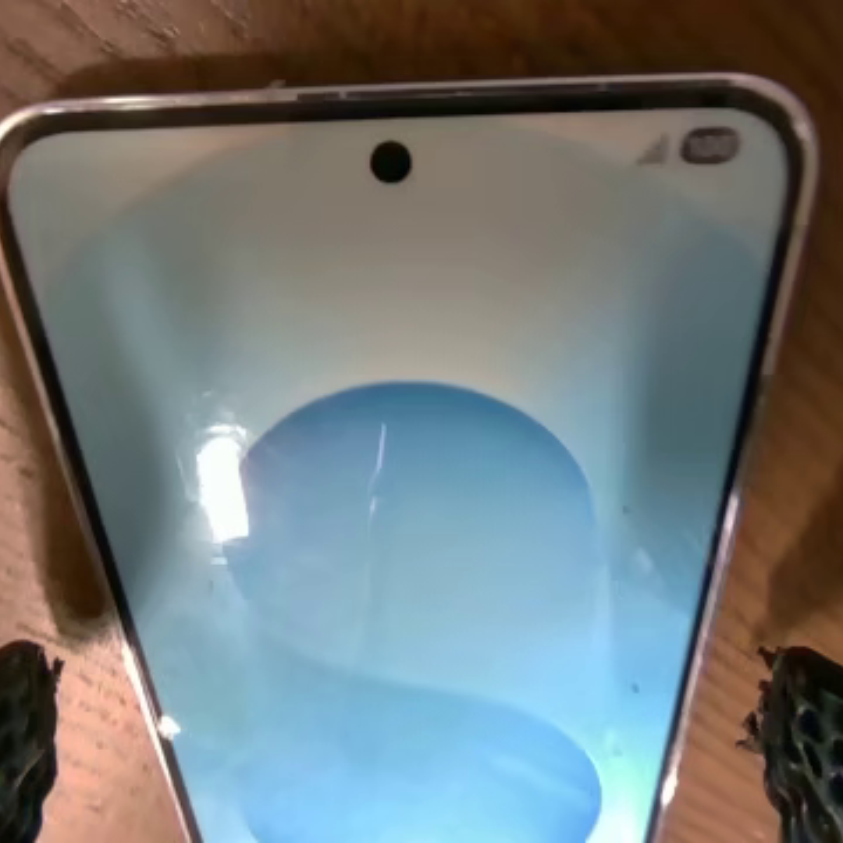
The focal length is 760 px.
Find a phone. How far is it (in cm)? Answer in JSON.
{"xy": [401, 303], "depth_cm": 7.6}
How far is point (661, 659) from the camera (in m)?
0.100
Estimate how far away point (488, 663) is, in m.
0.098
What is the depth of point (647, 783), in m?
0.113
